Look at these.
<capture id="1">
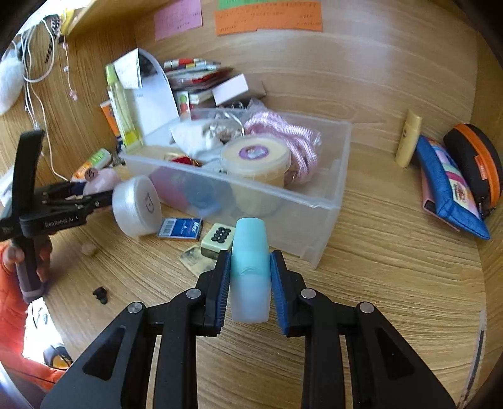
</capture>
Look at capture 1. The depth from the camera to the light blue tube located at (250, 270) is 0.106 m.
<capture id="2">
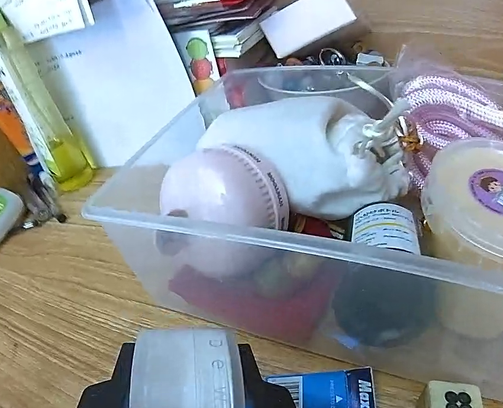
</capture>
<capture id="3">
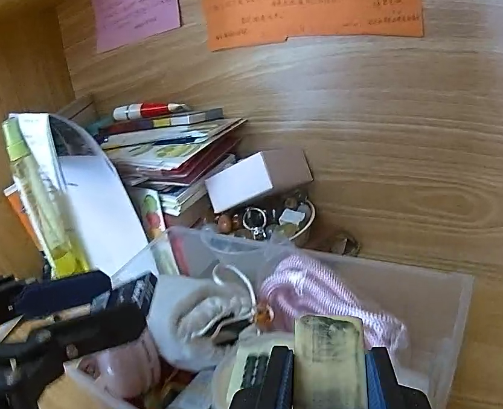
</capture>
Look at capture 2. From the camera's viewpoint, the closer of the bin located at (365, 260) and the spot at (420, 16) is the bin located at (365, 260).
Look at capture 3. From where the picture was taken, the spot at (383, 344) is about 0.181 m away.
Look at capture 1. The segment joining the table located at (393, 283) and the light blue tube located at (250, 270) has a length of 0.146 m.
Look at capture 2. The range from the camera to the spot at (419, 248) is 0.129 m.
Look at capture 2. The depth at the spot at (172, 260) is 0.148 m.
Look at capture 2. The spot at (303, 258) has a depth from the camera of 0.110 m.
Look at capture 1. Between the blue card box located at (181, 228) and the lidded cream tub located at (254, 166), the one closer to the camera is the lidded cream tub.
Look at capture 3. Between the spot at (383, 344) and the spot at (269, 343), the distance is 0.062 m.
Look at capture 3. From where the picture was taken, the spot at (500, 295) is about 0.268 m away.
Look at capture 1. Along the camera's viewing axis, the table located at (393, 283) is 0.137 m out.
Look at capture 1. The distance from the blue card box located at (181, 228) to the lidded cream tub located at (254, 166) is 0.104 m.
